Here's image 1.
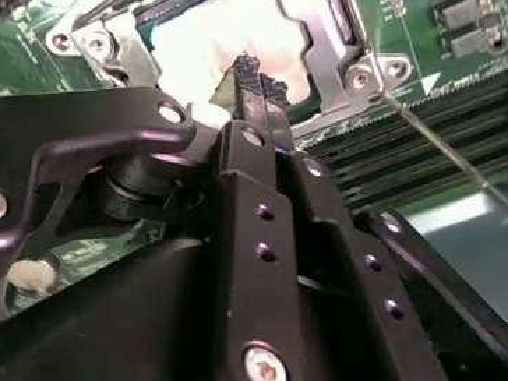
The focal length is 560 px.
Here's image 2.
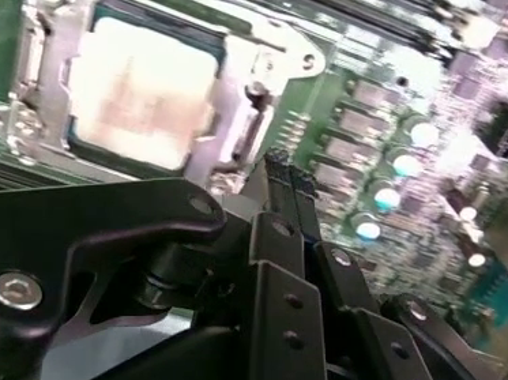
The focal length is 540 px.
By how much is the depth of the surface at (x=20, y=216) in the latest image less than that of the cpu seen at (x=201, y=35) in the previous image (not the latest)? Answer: 8 cm
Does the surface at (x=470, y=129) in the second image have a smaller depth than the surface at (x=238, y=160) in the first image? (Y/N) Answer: N
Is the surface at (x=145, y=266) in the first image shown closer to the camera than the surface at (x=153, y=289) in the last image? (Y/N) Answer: Y
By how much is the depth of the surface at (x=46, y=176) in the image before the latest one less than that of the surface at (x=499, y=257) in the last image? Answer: 11 cm
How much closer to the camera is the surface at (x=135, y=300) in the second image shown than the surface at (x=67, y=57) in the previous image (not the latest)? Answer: 7 cm
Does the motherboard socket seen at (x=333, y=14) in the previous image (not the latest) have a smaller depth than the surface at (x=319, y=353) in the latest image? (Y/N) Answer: N
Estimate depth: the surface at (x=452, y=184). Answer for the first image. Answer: approximately 21 cm
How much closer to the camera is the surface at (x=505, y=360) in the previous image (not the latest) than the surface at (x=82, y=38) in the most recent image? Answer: 7 cm
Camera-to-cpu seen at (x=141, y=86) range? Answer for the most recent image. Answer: approximately 17 cm
